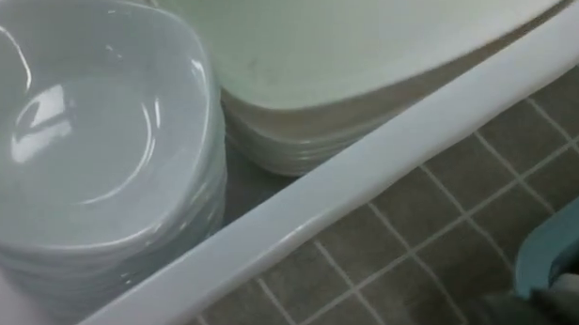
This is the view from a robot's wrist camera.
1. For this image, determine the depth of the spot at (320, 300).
461 mm
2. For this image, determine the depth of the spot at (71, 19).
382 mm
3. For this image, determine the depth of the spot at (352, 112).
432 mm
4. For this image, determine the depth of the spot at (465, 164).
492 mm
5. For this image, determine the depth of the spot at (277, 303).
460 mm
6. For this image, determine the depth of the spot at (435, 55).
442 mm
